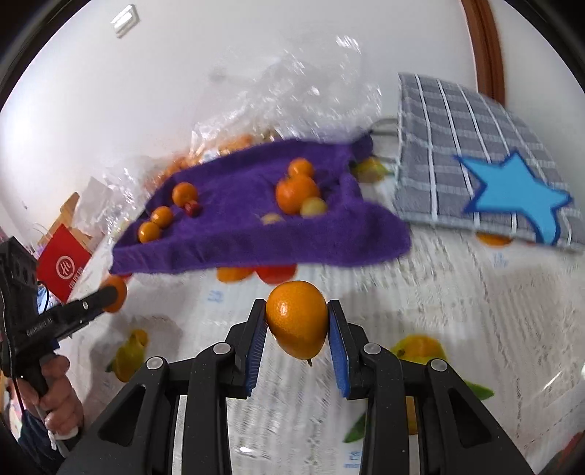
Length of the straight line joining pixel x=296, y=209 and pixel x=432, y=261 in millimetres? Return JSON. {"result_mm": 131}
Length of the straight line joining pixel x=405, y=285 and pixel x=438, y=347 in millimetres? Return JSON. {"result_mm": 51}
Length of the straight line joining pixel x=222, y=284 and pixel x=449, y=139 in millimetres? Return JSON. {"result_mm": 315}
